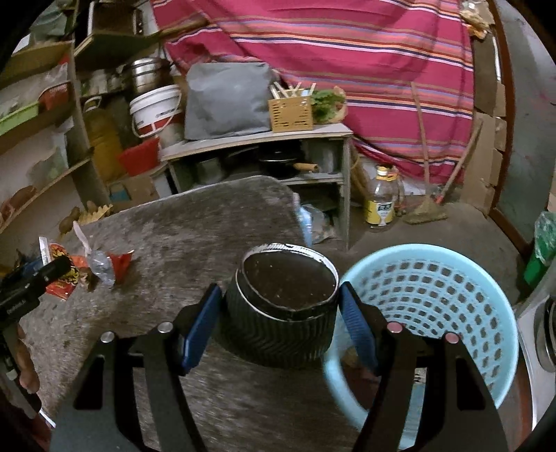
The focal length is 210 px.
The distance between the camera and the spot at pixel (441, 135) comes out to 93.1 cm.
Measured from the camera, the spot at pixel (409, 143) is 100.0 cm away.
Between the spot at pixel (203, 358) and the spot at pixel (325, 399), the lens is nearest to the spot at pixel (325, 399).
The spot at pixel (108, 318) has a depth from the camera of 21.7 cm.
